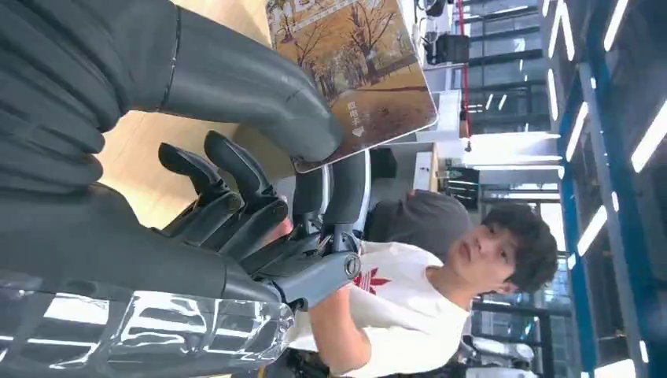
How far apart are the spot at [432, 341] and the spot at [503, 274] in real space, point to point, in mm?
235 mm or so.

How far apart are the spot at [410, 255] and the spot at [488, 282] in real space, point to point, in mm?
240 mm or so.

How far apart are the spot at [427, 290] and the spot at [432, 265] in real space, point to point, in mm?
88 mm or so.

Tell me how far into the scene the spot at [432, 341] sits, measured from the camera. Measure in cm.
Looks like 80.3 cm.

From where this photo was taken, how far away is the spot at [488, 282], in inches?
Its depth is about 32.8 in.

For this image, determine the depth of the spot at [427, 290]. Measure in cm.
It's 88.7 cm away.

